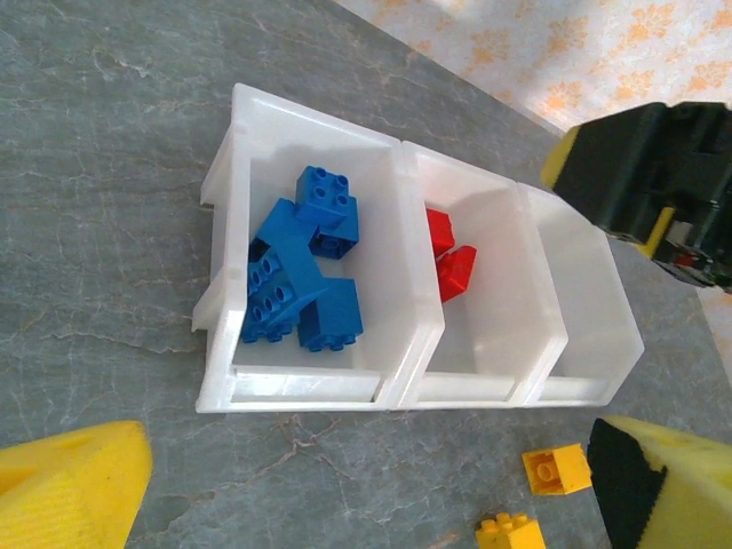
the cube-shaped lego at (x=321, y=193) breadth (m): 0.034
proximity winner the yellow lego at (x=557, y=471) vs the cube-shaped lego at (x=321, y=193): cube-shaped lego
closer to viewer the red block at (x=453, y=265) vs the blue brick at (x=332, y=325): blue brick
